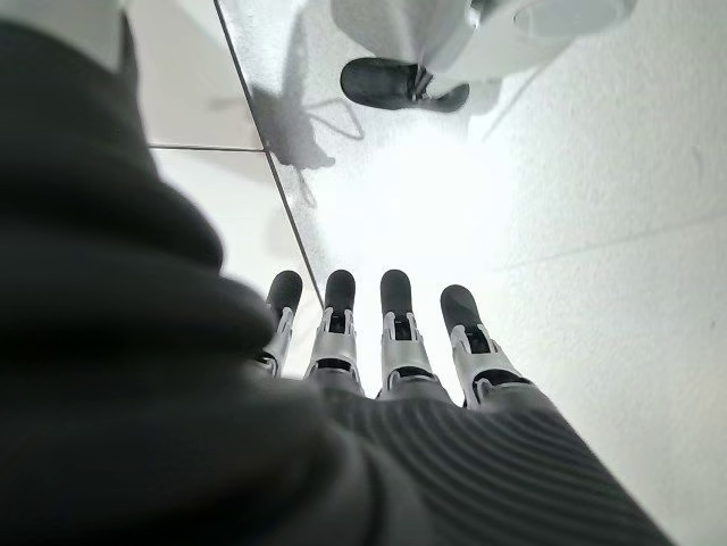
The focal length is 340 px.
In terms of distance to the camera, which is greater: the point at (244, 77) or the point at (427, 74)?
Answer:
The point at (244, 77).
